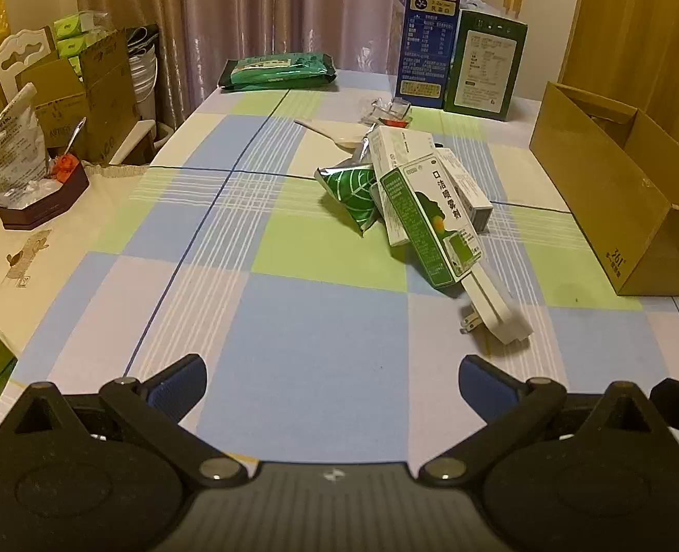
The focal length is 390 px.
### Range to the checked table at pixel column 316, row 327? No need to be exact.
321 millimetres

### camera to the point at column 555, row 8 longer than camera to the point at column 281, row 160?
yes

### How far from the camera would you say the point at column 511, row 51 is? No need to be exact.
550 millimetres

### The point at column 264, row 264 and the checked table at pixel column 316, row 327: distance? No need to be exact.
90 millimetres

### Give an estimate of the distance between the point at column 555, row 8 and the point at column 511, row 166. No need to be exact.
589 millimetres

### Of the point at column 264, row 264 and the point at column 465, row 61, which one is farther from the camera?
the point at column 465, row 61

